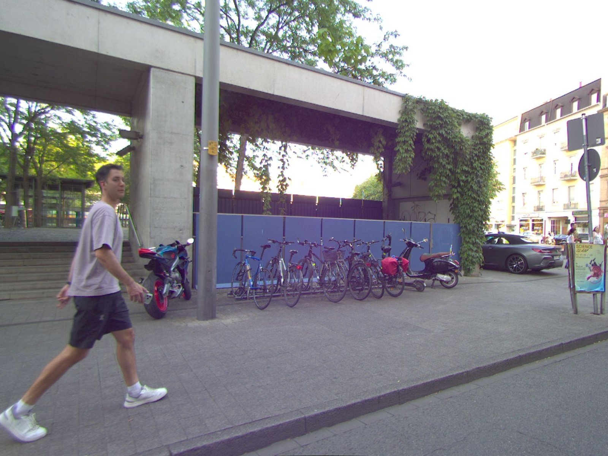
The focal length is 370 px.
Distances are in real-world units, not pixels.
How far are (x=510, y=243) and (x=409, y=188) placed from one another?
411 centimetres

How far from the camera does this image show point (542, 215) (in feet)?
176

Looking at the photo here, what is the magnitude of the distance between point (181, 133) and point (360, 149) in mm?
8259

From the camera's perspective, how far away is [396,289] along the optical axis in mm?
7818

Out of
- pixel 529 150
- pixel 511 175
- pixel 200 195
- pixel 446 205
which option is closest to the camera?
pixel 200 195

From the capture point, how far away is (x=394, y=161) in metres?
10.3

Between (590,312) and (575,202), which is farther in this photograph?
(575,202)

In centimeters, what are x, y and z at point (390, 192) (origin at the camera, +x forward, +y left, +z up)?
(1474, -345, 138)

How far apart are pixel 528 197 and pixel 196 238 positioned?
63.2 m

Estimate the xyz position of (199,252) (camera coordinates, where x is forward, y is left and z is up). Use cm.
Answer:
(553, 151, -35)

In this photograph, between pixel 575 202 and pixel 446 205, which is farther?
pixel 575 202

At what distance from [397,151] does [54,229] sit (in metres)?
8.90

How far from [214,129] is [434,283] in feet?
21.2

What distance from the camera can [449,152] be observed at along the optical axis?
1091cm

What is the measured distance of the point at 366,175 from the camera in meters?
47.2

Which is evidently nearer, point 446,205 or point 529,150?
point 446,205

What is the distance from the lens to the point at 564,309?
6.65 m

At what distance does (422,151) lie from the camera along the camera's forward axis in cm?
1092

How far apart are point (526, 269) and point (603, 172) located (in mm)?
42230

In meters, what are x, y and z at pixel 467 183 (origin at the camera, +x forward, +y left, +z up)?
(11.58, -5.21, 1.35)

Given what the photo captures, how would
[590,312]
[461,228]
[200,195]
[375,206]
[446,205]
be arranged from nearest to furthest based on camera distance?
[200,195] → [590,312] → [461,228] → [446,205] → [375,206]

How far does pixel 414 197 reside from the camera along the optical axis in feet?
45.8

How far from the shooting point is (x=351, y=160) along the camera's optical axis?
14422mm
